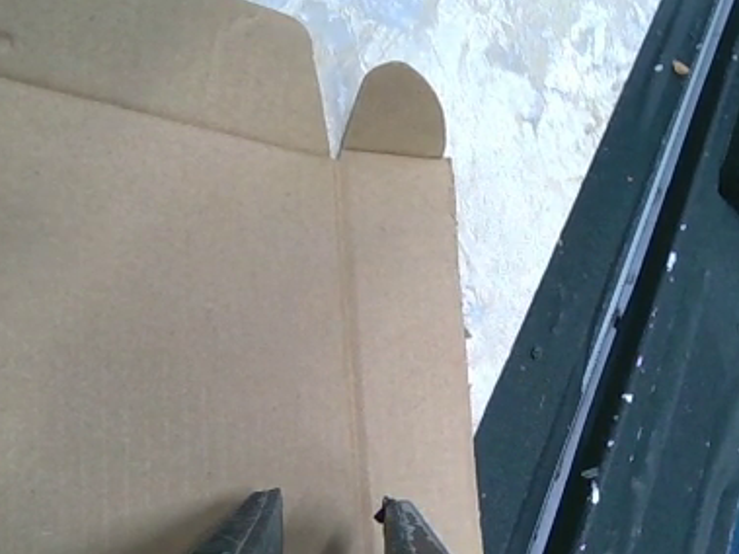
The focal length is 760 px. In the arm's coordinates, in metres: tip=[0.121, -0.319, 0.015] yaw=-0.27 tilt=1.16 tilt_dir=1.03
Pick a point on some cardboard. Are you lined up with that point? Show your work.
Cardboard: at (73, 295)
Spot straight below the gripper: (302, 517)
Gap right in the picture: about -0.049 m
Gap up in the picture: about 0.038 m
Picture right, in the arm's axes = (cos(yaw), sin(yaw)) = (cos(-0.27), sin(-0.27)) = (0.964, -0.267)
Picture up, in the arm's axes = (-sin(yaw), cos(yaw)) = (0.267, 0.964)
Move = gap right * picture right + gap up * picture up = -0.049 * (0.964, -0.267) + 0.038 * (0.267, 0.964) = (-0.037, 0.050) m
New position = tip + move = (0.121, -0.319) + (-0.037, 0.050) = (0.084, -0.269) m
Length of the move = sqrt((-0.037)^2 + 0.050^2) = 0.062 m
Lined up (within 0.02 m)? 0.062 >= 0.02, so no
